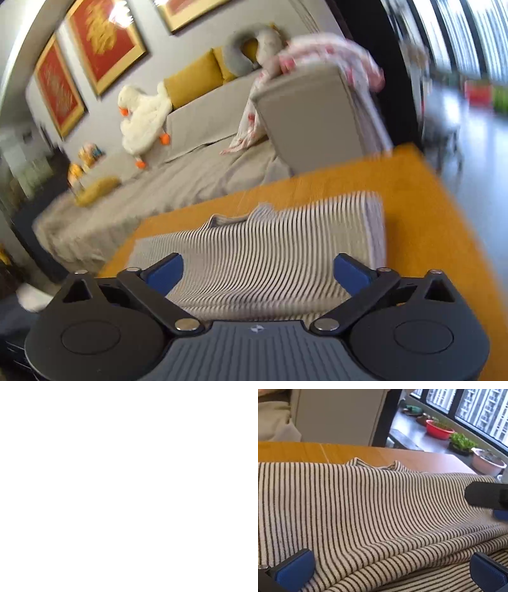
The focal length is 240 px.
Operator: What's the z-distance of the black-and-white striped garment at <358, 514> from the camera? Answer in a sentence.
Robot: From the lens, the black-and-white striped garment at <358, 514> is about 6.7 inches away.
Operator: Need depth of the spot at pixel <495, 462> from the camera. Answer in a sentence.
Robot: The distance from the camera to the spot at pixel <495, 462> comes out to 80.8 inches.
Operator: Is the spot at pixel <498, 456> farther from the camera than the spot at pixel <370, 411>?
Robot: yes
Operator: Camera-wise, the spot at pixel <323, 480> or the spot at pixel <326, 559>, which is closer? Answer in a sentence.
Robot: Out of the spot at pixel <323, 480> and the spot at pixel <326, 559>, closest to the camera is the spot at pixel <326, 559>.
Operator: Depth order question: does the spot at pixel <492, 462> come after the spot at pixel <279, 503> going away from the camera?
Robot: yes
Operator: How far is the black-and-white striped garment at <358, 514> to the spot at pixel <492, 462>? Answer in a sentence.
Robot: distance from the black-and-white striped garment at <358, 514> to the spot at pixel <492, 462> is roughly 81.3 inches
